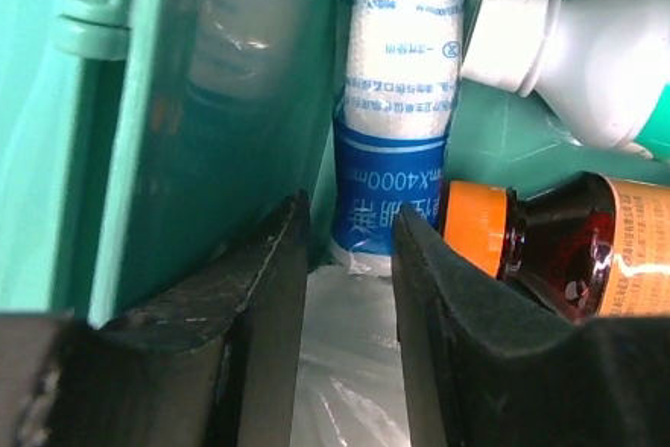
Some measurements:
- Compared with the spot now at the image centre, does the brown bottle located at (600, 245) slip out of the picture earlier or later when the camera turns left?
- earlier
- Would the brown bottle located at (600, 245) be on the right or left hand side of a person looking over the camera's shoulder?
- right
